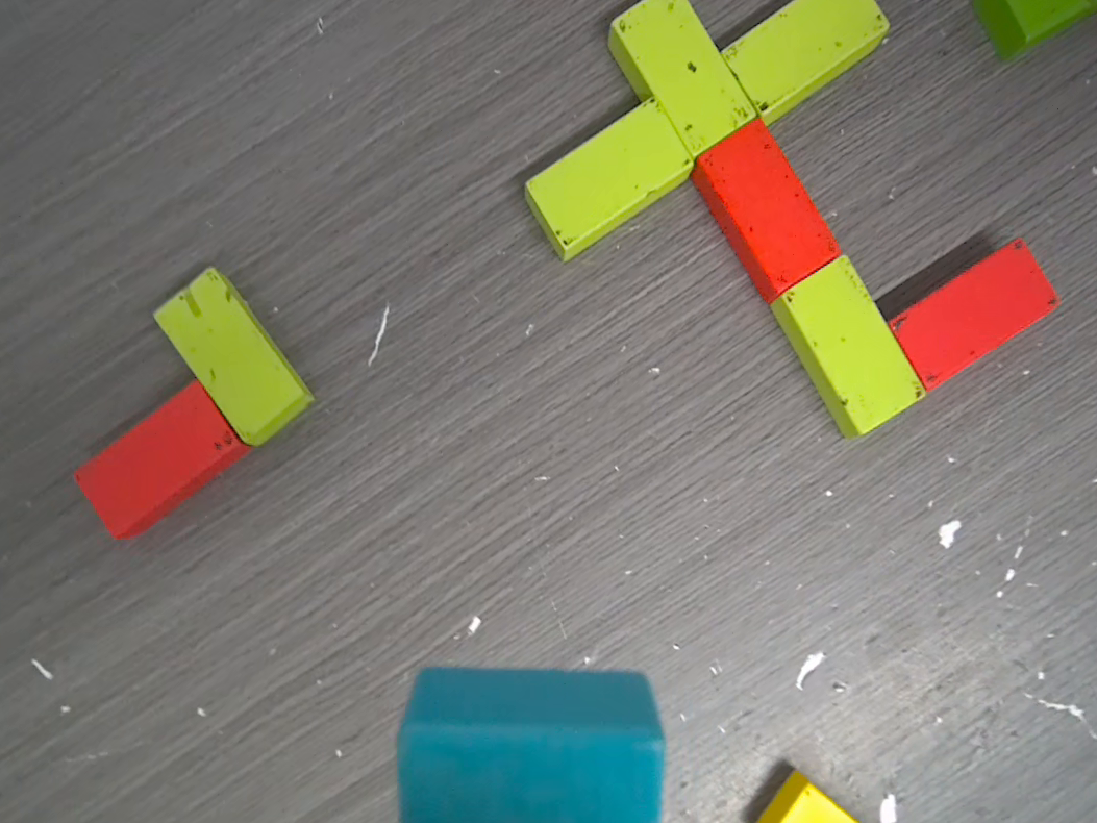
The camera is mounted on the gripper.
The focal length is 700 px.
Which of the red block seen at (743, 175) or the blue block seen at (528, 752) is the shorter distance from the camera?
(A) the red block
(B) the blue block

(B) the blue block

